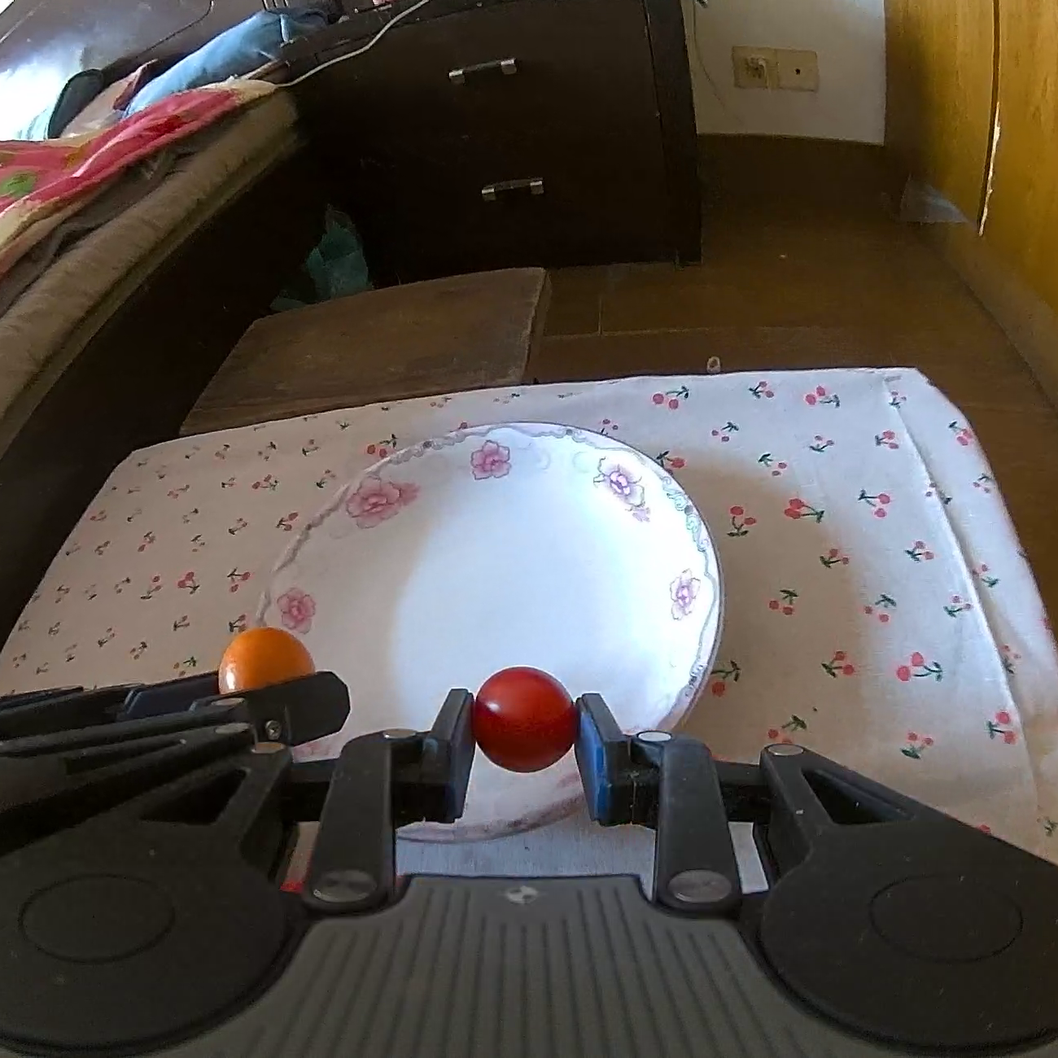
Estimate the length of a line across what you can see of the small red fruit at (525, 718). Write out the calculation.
Actual size ~ 2.5 cm
Edge pixels: (525, 666), (525, 772)
Size in pixels = 772 - 666 = 106 px
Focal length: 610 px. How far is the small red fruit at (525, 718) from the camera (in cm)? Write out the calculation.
Depth = focal length * actual size / size in pixels = 610 * 2.5 / 106 = 14.4 cm
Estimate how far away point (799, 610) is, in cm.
22.3
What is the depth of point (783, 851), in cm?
7.3
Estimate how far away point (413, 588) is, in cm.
26.7
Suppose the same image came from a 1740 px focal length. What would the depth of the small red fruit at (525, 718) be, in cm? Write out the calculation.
Depth = focal length * actual size / size in pixels = 1740 * 2.5 / 106 = 41.0 cm
